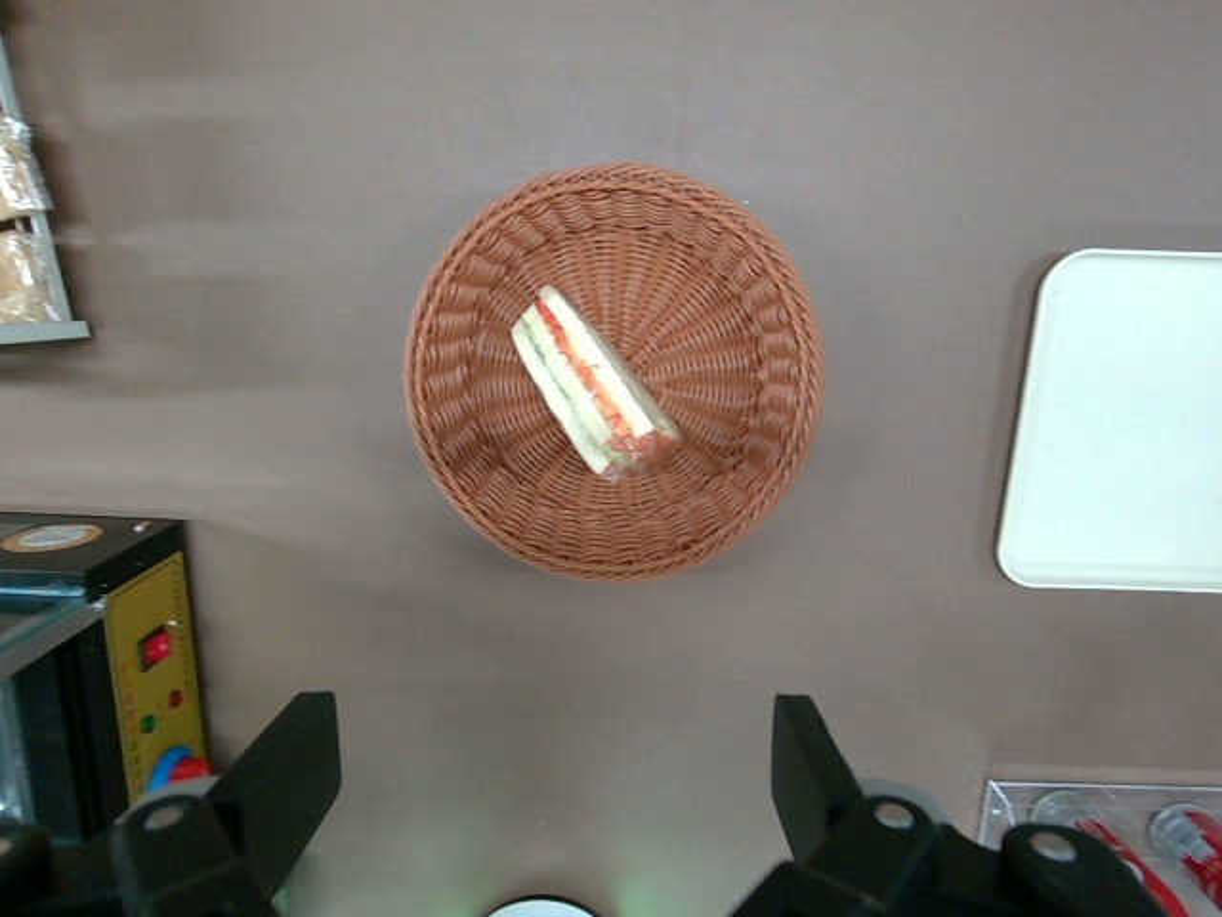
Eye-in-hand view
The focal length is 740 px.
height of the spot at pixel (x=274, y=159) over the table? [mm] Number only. 0
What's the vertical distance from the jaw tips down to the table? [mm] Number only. 433
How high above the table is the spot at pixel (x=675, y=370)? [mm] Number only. 16
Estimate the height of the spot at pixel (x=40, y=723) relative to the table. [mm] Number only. 140
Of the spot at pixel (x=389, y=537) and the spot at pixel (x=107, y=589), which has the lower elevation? spot at pixel (x=389, y=537)
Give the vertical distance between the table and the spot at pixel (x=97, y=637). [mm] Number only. 111
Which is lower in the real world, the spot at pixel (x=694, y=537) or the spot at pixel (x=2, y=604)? spot at pixel (x=694, y=537)
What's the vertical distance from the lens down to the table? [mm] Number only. 579
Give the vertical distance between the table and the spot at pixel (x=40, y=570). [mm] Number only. 114
